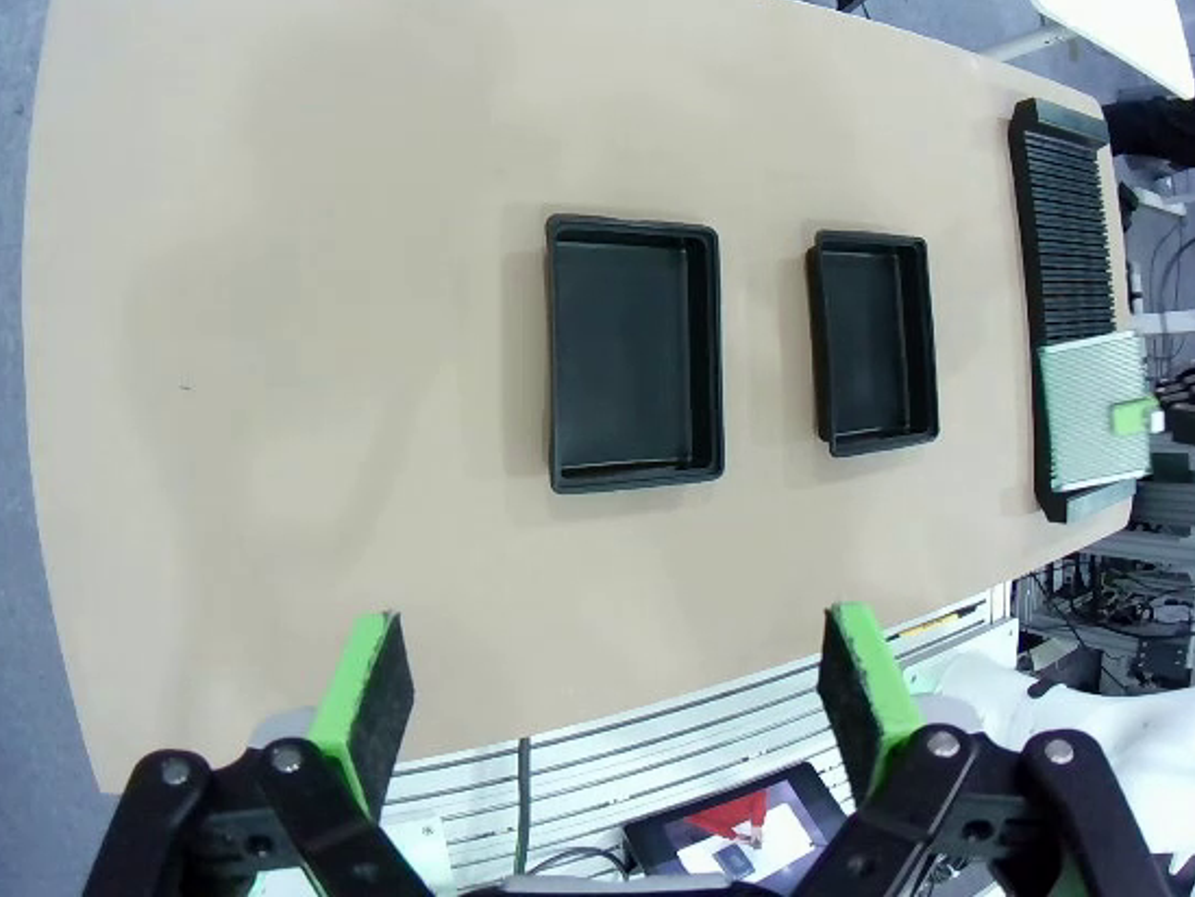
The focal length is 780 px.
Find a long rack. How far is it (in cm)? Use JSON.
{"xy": [1061, 264], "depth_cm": 80.0}
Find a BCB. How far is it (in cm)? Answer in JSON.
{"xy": [1093, 410], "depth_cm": 51.2}
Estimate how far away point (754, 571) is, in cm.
63.4
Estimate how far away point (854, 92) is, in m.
0.685
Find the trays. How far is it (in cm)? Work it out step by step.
Pixel: (636, 353)
Endpoints: (632, 221), (637, 489)
Apparent size = √((637 - 632)² + (489 - 221)²) = 268 px
True size ≈ 19.0 cm
Depth = focal length · true size / apparent size = 780 · 19.0 / 268 = 55.3 cm
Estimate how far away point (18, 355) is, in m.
1.030
